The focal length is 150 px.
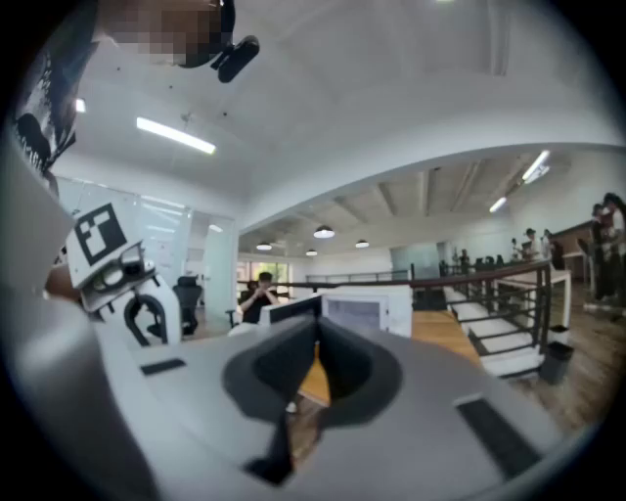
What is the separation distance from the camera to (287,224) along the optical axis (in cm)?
581.5

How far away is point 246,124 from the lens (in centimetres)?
196.6

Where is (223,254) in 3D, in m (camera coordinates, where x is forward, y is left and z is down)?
(2.979, 2.070, 0.172)

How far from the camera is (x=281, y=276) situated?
587.9 cm

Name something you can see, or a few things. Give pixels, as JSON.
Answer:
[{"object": "microwave", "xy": [364, 312]}]

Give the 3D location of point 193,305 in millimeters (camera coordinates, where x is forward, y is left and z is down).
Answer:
(1601, 1690, 807)

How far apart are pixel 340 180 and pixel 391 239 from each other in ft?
14.09

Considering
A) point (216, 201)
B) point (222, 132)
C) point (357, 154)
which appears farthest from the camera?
point (216, 201)

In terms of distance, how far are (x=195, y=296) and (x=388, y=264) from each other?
18.031 ft

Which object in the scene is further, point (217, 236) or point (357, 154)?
point (217, 236)

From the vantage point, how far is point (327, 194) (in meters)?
1.84

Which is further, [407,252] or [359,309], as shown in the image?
[407,252]

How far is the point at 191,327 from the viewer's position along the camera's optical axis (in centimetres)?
143.7

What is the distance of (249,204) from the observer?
306.2 cm

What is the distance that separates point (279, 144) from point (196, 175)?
1.87 metres

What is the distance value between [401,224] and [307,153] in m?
4.47

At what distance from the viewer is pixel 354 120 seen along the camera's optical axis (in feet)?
5.58

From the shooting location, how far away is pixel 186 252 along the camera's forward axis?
2188 millimetres
